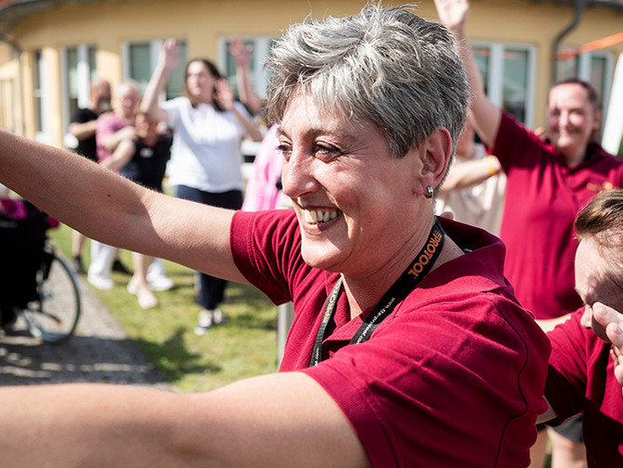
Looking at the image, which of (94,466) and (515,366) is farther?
(515,366)

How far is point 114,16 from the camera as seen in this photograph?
50.3 feet

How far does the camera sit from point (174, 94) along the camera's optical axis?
15.2 m

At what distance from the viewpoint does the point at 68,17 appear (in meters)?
16.8

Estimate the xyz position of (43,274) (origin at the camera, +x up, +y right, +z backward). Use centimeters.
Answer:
(-34, -225, -601)

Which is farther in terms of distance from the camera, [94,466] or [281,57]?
[281,57]

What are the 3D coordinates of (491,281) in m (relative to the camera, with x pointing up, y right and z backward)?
(-0.09, 0.34, -1.32)

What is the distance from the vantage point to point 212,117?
647 centimetres

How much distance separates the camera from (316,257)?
59.2 inches

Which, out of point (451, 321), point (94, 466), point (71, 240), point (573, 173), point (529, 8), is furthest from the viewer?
point (529, 8)

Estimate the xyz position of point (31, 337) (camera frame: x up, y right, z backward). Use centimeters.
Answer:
(-89, -238, -609)

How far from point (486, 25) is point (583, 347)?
13.8 metres

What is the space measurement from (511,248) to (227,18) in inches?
455

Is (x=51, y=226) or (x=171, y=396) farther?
(x=51, y=226)

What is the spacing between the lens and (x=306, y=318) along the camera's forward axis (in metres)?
1.64

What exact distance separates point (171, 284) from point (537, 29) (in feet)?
34.9

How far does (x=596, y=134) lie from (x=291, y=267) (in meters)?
2.63

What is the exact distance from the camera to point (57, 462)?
0.87 m

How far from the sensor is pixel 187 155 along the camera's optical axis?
6.37m

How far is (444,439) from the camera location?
1111 mm

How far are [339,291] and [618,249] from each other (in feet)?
2.20

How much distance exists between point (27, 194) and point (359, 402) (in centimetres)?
117

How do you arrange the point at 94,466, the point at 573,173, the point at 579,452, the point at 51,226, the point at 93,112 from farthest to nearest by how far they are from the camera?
the point at 93,112 > the point at 51,226 > the point at 573,173 > the point at 579,452 > the point at 94,466
